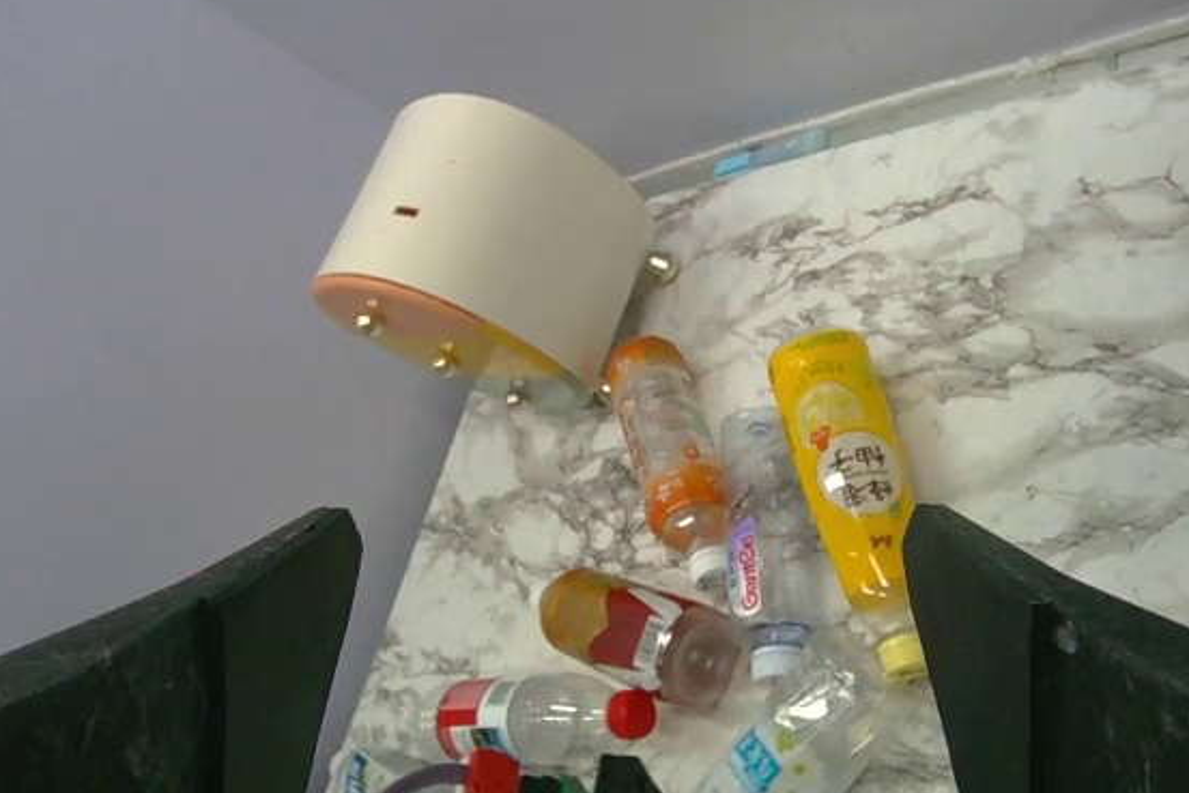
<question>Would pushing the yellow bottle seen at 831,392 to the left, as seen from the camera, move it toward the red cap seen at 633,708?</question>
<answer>Yes.</answer>
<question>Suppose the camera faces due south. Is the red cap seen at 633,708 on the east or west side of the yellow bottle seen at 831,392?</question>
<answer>East.</answer>
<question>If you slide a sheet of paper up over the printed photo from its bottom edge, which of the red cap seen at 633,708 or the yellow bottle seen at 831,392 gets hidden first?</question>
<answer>The red cap.</answer>
